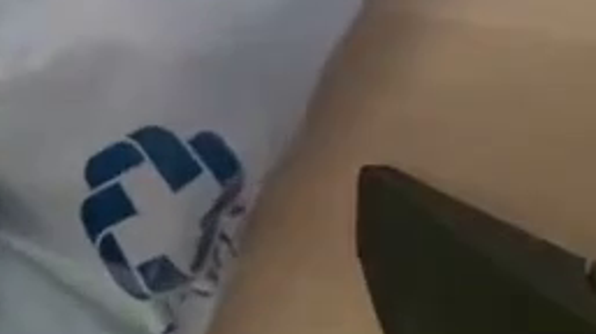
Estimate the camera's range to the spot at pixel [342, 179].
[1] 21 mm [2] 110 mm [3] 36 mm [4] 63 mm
[2] 110 mm
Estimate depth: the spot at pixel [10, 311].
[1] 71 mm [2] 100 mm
[2] 100 mm
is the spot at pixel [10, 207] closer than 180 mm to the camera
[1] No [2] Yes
[2] Yes
